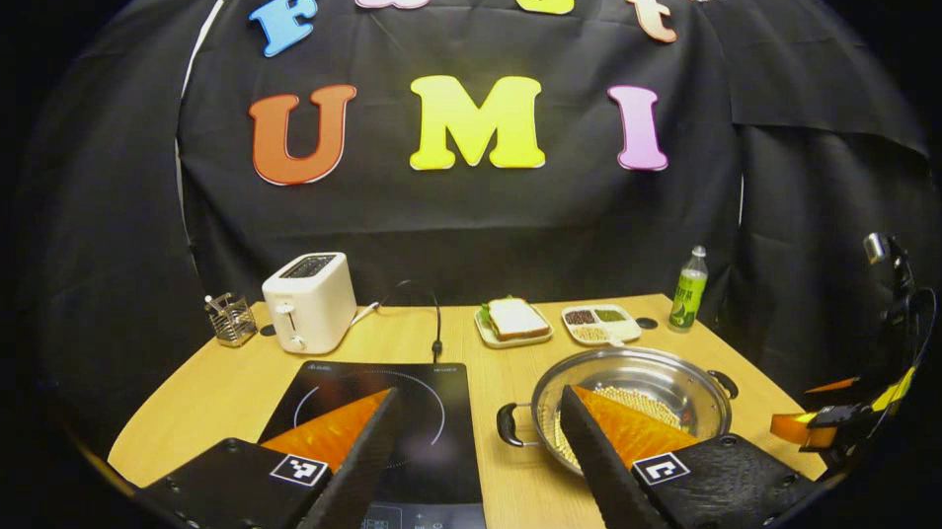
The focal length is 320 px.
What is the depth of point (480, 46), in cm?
66.0
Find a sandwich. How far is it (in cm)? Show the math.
Pixel: (513, 318)
Edges: (487, 321), (539, 314)
Span in pixels = √((539 − 487)² + (321 − 314)²) = 52 px
Actual span ≈ 10.8 cm
Depth = focal length × actual span / span in pixels = 320 × 10.8 / 52 = 66.5 cm
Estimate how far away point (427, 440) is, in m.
0.30
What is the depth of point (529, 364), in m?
0.53
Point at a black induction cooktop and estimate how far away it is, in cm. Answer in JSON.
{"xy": [417, 486], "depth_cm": 23.5}
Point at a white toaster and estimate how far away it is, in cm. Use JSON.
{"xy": [307, 291], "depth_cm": 47.8}
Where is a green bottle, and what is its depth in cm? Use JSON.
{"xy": [693, 276], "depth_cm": 52.7}
